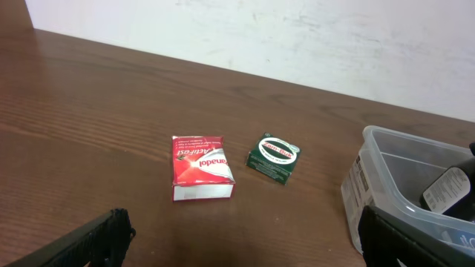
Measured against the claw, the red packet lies left.
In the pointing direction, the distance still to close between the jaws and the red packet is 15 cm.
